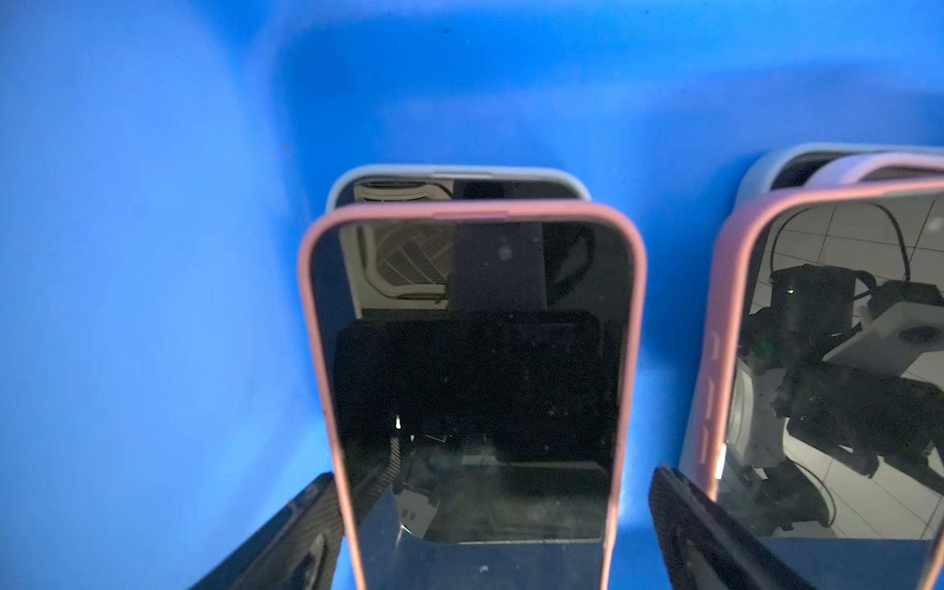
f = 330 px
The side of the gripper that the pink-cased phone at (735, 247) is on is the right.
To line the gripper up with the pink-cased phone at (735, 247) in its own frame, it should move 6.3 cm to the right and 6.1 cm up.
